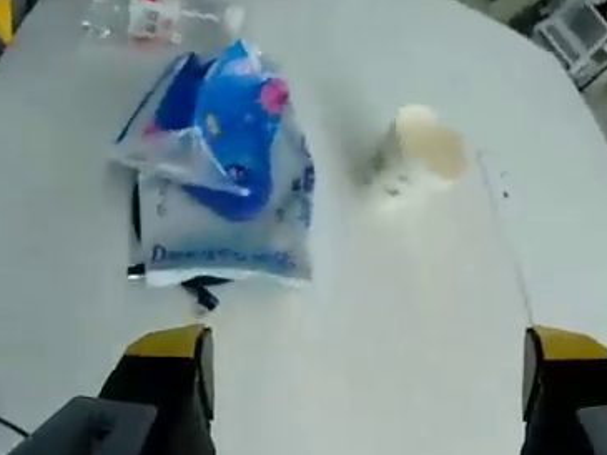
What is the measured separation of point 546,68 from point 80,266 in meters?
0.98

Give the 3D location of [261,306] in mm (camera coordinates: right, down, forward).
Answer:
(-30, 57, 247)

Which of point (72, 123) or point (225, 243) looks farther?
point (72, 123)

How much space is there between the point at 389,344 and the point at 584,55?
2.86m

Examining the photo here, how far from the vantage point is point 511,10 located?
100.65 inches

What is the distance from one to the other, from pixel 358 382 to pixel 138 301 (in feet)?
0.54

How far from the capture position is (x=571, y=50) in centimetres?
185.5

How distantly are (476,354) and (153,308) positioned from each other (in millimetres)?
271

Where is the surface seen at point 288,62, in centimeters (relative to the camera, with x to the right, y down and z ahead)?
(-2.0, -17.7, 35.1)

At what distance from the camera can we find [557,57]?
1.98 metres

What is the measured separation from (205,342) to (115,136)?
223mm

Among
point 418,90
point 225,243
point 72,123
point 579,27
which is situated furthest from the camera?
point 579,27

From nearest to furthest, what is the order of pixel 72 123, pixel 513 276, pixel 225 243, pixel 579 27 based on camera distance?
pixel 225 243, pixel 72 123, pixel 513 276, pixel 579 27

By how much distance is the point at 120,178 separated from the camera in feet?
0.80

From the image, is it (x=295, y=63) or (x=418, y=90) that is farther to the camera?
(x=418, y=90)

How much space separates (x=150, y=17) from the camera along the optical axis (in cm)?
26.4

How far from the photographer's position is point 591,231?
436 mm

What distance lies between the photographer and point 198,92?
8.98 inches

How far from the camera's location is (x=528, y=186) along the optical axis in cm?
41.4

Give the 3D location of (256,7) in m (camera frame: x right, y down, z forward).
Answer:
(-0.067, -0.268, 0.373)

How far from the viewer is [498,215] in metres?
0.37

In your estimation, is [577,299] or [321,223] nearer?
[321,223]

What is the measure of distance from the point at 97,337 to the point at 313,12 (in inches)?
17.37
